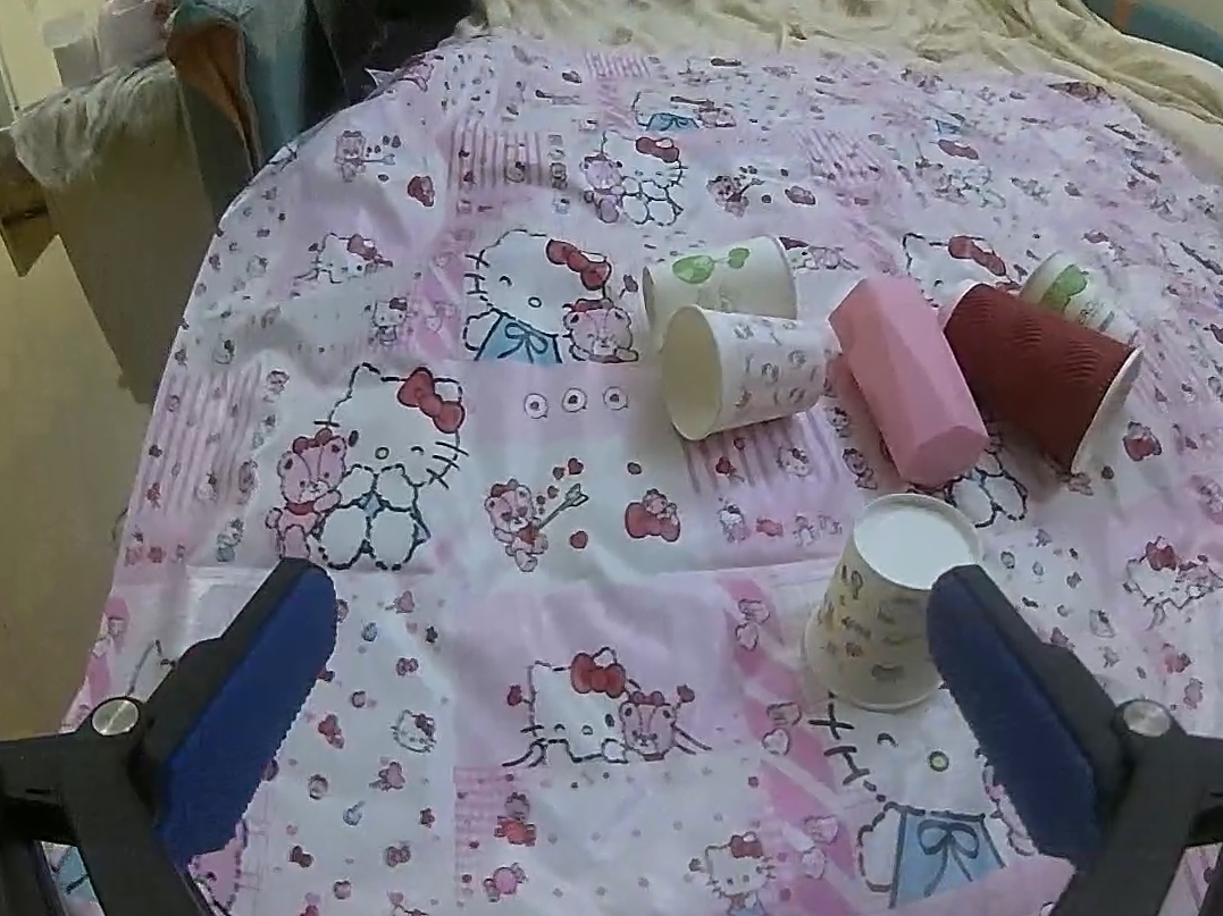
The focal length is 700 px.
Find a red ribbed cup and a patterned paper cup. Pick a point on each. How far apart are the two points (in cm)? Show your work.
Red ribbed cup: at (1044, 374), depth ≈ 35.5 cm
Patterned paper cup: at (728, 369), depth ≈ 33.9 cm
Offset in the image plane ≈ 19.2 cm
Depth offset = 35.5 − 33.9 = 1.6 cm
Distance = √(offset in the image plane² + depth offset²) = √(19.2² + 1.6²) = 19.3 cm
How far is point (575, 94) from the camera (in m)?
0.74
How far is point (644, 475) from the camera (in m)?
0.36
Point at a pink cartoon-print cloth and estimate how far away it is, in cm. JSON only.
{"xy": [564, 799], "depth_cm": 22.4}
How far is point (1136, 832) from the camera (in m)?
0.04
